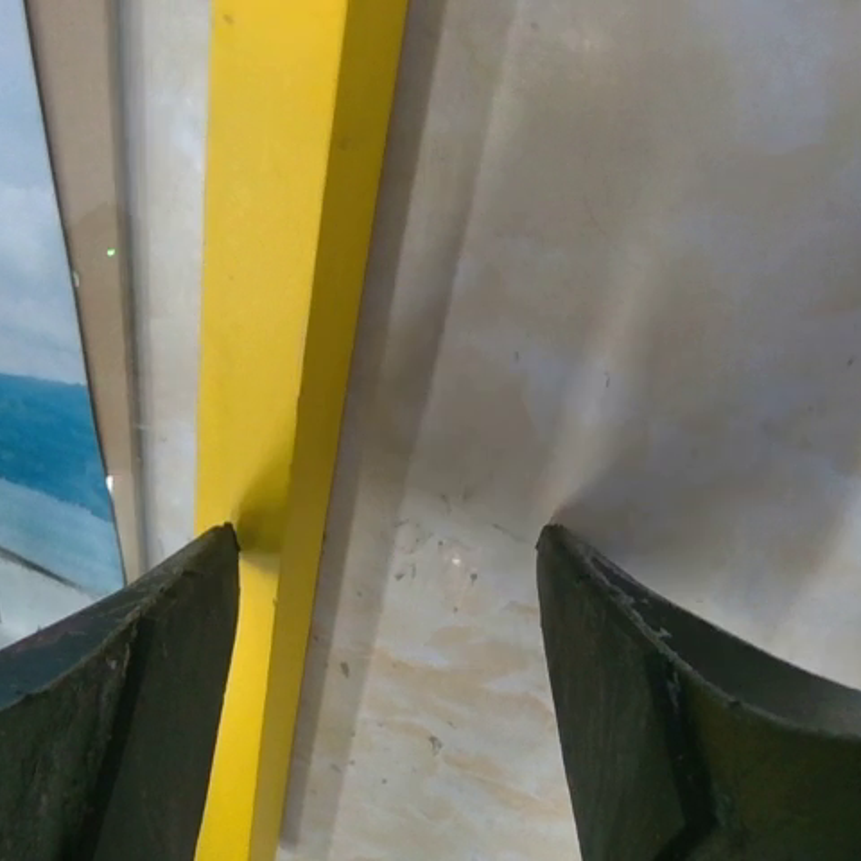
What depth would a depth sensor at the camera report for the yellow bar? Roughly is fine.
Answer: 11 cm
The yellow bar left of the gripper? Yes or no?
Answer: yes
